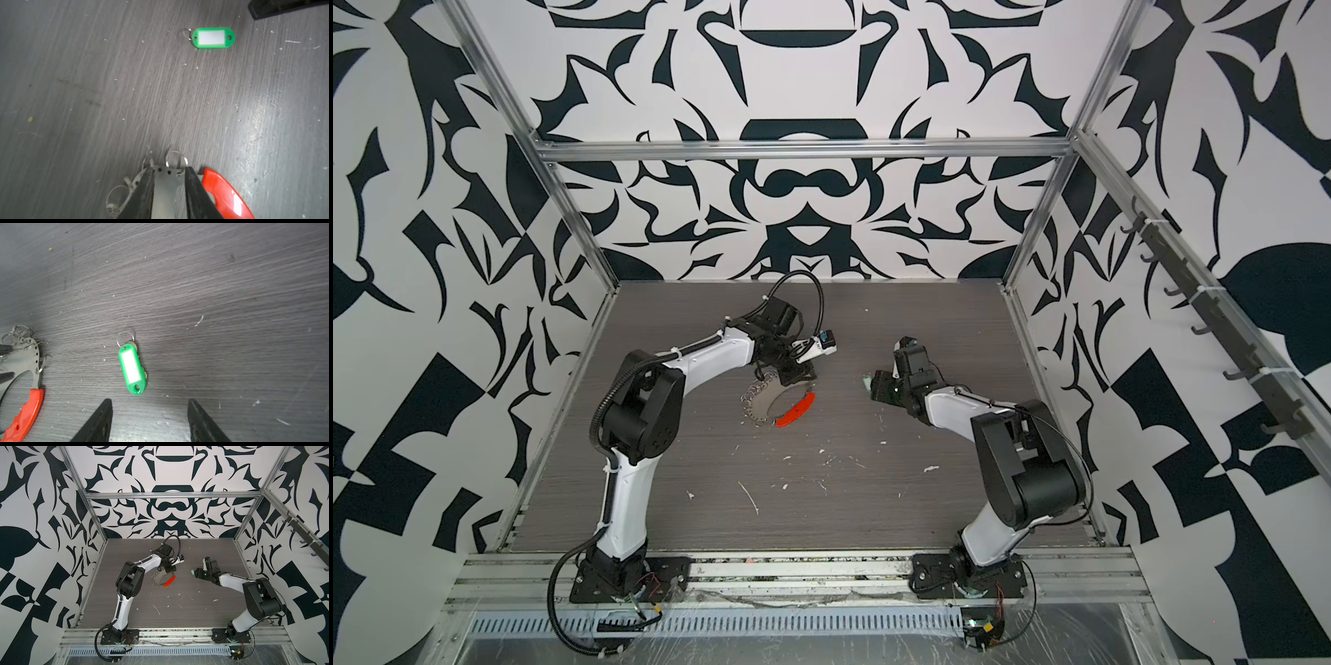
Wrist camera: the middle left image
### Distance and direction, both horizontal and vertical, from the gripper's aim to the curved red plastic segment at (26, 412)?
Left: 16 cm, down: 8 cm

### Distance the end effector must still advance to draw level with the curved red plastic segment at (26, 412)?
5 cm

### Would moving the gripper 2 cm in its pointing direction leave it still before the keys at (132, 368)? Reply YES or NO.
YES

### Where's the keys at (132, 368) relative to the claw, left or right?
Left

